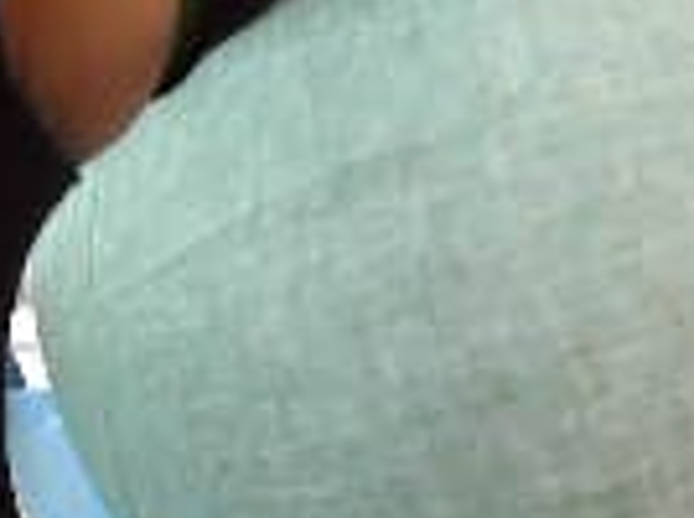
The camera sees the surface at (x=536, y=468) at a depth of 0.08m.
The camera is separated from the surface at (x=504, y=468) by 0.09m.
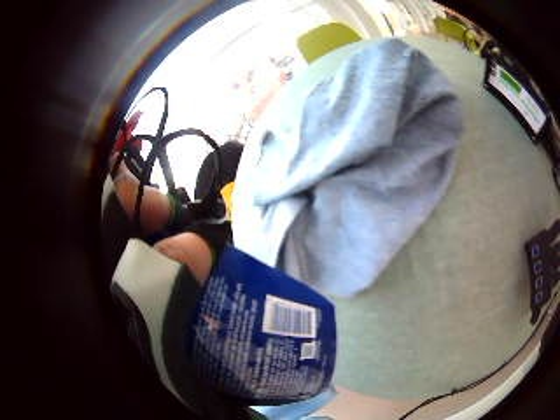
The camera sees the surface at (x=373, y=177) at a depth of 0.13m.
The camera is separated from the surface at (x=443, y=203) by 0.11m.
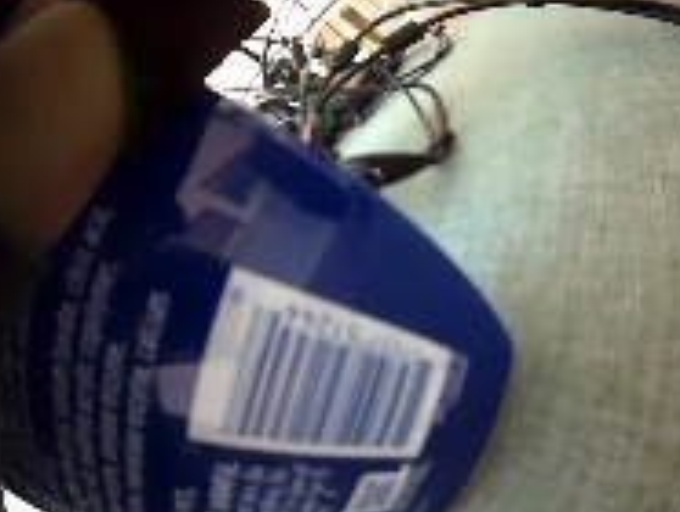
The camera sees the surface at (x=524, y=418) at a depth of 0.05m.
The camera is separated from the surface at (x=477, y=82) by 0.15m.
